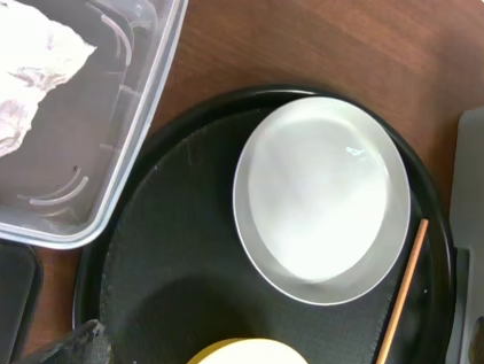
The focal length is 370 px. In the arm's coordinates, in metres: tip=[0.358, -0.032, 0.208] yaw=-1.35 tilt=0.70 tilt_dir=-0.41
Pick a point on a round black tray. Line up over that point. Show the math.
Round black tray: at (168, 264)
Going straight down, the gripper lands at: (167, 272)
Offset right in the image: about 0.000 m
Offset up in the image: about 0.006 m
Image right, in the arm's axes = (cos(yaw), sin(yaw)) = (cos(-1.35), sin(-1.35)) = (0.219, -0.976)
Image up, in the arm's axes = (-sin(yaw), cos(yaw)) = (0.976, 0.219)
Move = offset right * image right + offset up * image up = 0.000 * (0.219, -0.976) + 0.006 * (0.976, 0.219) = (0.006, 0.001) m
Target = tip + move = (0.358, -0.032) + (0.006, 0.001) = (0.364, -0.031) m
Distance to move = sqrt(0.006^2 + 0.001^2) = 0.006 m
Already lined up (within 0.02 m)? 0.006 < 0.02, so yes
